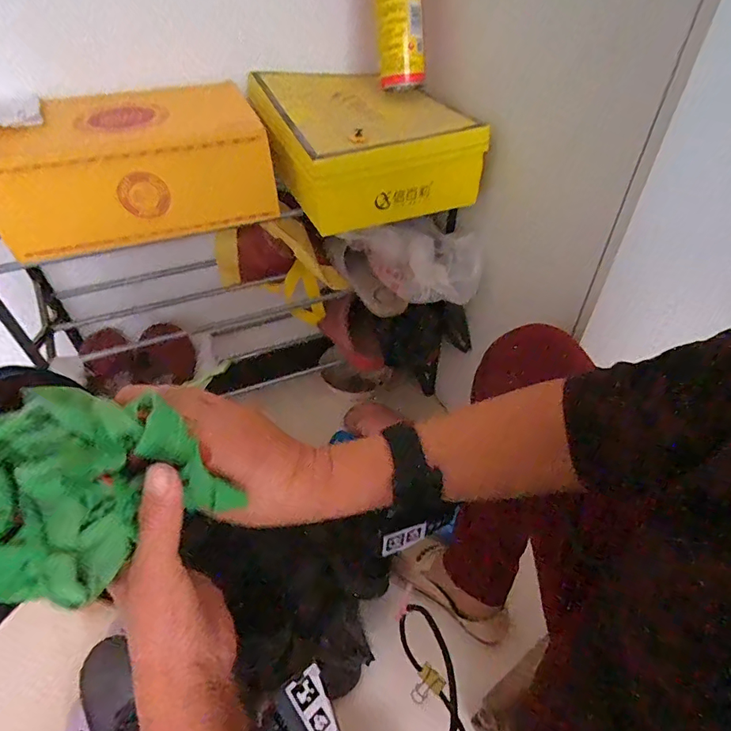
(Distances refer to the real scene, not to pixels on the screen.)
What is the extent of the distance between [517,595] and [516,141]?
60.9 centimetres

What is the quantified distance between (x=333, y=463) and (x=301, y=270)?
52.0 cm

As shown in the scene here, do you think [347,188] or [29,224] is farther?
[347,188]

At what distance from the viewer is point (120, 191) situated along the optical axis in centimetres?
55.5

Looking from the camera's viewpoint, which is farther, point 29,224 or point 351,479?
point 29,224

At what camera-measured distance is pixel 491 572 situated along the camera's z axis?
0.697 meters

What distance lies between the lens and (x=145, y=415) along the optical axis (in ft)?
0.890

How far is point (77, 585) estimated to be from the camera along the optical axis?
247mm

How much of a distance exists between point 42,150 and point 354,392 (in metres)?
0.632

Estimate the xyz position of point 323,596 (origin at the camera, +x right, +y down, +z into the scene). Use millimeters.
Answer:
(-64, 362, 720)

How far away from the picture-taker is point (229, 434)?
30.4cm

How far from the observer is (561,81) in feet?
1.258

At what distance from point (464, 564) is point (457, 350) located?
37.3 centimetres

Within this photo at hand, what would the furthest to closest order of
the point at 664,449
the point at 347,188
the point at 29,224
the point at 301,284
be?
the point at 301,284 > the point at 347,188 > the point at 29,224 > the point at 664,449

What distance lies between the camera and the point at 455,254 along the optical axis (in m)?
0.724

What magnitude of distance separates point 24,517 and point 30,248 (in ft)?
1.447

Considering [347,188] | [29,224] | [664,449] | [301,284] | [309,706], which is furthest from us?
[301,284]

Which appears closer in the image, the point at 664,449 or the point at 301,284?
the point at 664,449

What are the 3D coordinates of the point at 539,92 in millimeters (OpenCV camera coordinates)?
(164, -254, 439)

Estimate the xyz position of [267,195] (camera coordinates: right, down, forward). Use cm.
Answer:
(-12.3, -21.2, 60.6)

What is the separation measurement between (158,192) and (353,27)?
512mm

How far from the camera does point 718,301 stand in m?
0.435

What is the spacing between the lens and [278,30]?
3.098 feet
